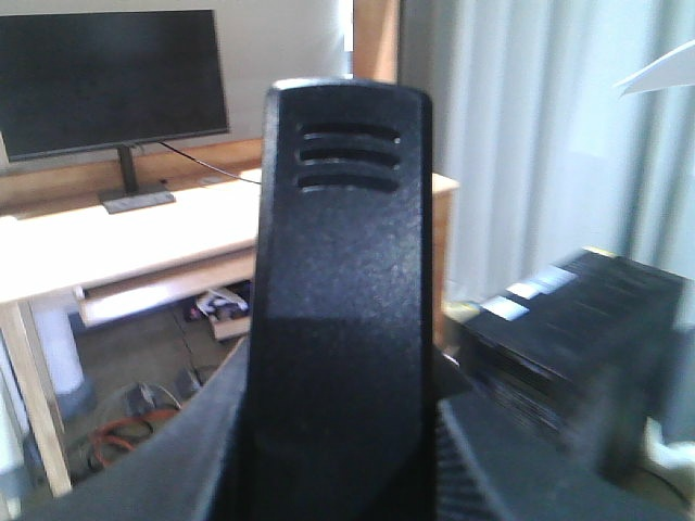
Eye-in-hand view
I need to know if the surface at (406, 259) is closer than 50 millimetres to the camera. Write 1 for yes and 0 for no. 0
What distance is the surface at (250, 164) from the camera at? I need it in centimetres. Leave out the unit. 176.0
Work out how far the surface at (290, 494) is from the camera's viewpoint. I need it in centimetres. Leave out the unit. 7.4
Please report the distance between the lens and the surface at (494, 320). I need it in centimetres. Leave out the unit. 112.6
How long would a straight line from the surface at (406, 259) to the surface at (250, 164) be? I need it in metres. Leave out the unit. 1.697
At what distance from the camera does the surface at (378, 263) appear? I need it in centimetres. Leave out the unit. 10.4
